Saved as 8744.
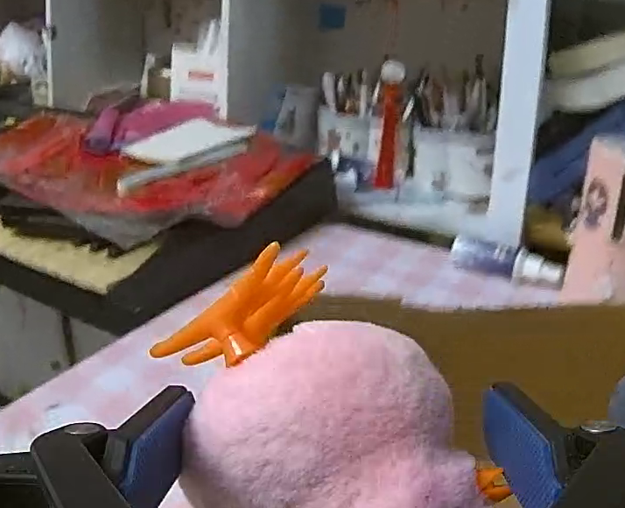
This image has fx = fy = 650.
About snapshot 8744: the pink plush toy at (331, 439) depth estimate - 12 centimeters.
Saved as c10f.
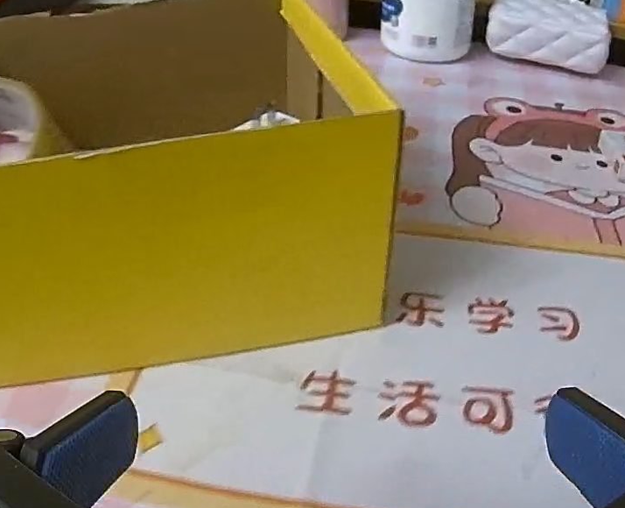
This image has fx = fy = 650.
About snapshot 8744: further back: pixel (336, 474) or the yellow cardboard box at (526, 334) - The yellow cardboard box at (526, 334).
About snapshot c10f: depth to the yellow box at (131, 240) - 26 centimeters.
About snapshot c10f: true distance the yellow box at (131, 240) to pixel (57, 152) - 7 centimeters.
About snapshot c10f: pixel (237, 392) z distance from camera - 30 centimeters.
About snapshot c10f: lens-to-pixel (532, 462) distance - 27 centimeters.
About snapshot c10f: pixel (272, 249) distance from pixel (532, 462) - 15 centimeters.
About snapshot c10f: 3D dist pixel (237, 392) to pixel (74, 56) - 27 centimeters.
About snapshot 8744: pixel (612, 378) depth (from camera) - 38 centimeters.
